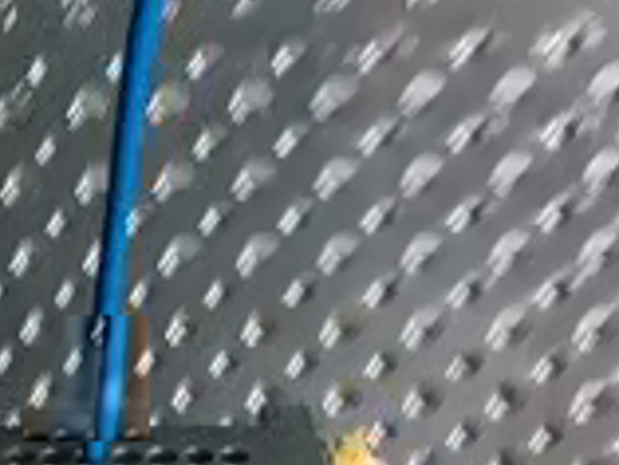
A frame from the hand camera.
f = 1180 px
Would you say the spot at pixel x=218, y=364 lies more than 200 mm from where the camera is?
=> Yes
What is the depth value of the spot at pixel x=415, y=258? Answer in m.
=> Roughly 0.299 m
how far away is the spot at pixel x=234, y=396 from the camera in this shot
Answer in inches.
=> Roughly 12.4 in
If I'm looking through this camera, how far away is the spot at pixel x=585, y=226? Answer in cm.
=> Roughly 29.4 cm
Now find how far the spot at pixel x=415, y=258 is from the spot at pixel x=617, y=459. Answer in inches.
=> Roughly 2.9 in
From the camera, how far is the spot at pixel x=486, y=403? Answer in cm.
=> Roughly 31.1 cm
